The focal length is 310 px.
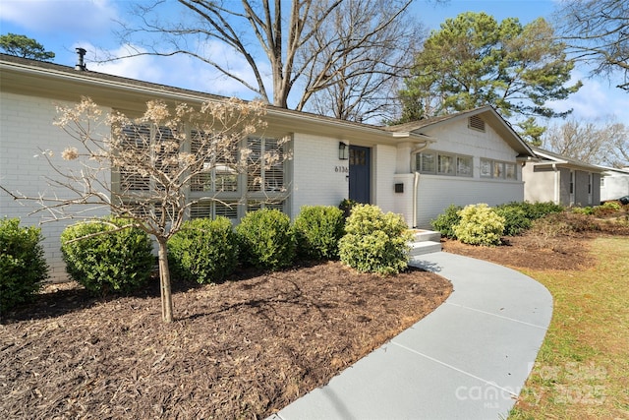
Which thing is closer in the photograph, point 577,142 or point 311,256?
point 311,256

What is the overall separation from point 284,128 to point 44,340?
18.5ft

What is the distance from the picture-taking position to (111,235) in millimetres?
4133

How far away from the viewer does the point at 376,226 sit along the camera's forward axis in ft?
19.0

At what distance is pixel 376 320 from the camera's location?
373 centimetres

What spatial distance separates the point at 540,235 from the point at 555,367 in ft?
24.0

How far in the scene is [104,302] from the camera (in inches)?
158

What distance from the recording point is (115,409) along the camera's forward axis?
2.19 meters

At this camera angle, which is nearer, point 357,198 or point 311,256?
point 311,256

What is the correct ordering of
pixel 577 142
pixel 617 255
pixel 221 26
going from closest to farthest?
pixel 617 255
pixel 221 26
pixel 577 142

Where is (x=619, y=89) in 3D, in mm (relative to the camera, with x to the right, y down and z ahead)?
(13970, -5534, 14180)

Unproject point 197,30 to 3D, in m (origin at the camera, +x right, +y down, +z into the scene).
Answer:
(-5.80, -8.83, 15.30)

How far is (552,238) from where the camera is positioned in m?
8.92

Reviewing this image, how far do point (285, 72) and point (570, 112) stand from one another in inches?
800

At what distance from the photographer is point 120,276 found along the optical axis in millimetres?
4133

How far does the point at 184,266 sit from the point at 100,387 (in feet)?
7.65

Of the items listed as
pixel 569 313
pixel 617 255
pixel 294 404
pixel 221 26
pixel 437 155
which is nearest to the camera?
pixel 294 404

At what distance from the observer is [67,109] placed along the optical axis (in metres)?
3.15

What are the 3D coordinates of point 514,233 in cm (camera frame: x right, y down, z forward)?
(643, 76, 996)

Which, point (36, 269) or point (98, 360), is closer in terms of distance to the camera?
point (98, 360)

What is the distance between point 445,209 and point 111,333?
405 inches

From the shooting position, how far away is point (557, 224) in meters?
10.0

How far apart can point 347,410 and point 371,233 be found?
12.3ft
